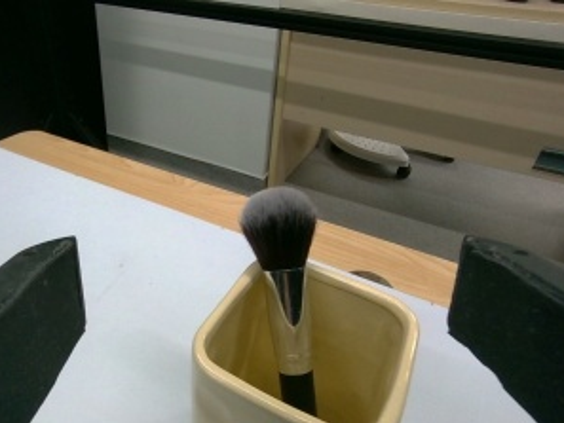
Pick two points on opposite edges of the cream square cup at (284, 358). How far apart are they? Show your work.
Physical span ~ 8.6 cm
Endpoints: (192, 358), (413, 358)
Span in the image = 413 - 192 = 221 px
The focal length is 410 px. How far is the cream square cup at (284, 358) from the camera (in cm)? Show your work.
Depth = focal length * physical span / span in the image = 410 * 8.6 / 221 = 16.0 cm
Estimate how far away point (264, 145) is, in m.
1.55
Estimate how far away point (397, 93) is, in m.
1.25
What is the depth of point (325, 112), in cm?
139.7
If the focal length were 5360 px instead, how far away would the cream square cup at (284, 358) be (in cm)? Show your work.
Depth = focal length * physical span / span in the image = 5360 * 8.6 / 221 = 208.6 cm
